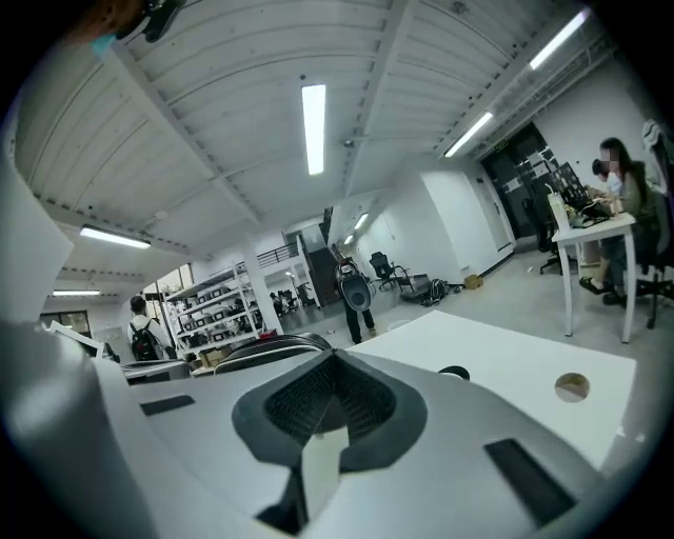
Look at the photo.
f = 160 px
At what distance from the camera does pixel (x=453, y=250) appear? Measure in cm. 241 centimeters
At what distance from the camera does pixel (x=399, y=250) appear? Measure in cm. 395 centimeters
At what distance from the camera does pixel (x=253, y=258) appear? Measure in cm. 290 centimeters
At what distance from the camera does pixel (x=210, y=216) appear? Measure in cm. 223 centimeters
